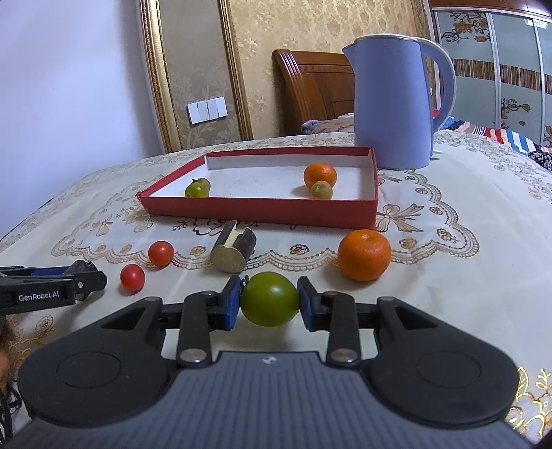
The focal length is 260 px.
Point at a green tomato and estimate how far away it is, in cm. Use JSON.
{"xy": [269, 298], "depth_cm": 12.3}
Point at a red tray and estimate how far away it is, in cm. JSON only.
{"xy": [262, 209], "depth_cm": 28.4}
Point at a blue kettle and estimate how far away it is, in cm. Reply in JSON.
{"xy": [393, 103], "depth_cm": 35.4}
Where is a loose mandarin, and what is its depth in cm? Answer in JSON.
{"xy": [363, 254], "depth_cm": 18.4}
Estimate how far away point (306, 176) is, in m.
0.335
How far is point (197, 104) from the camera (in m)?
1.000
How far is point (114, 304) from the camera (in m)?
0.204
